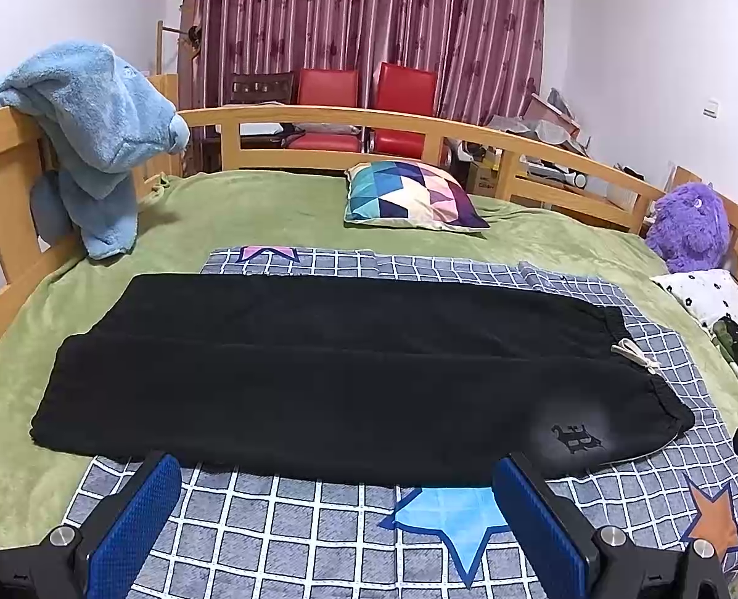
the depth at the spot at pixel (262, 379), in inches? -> 16.9 inches
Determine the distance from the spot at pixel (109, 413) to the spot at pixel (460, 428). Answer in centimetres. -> 41.2 centimetres
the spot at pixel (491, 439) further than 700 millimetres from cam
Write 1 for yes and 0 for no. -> 0
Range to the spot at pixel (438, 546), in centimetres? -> 29.8 centimetres
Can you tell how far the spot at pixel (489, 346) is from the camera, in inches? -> 22.1 inches
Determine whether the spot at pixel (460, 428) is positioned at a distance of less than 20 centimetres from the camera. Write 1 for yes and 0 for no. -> 0
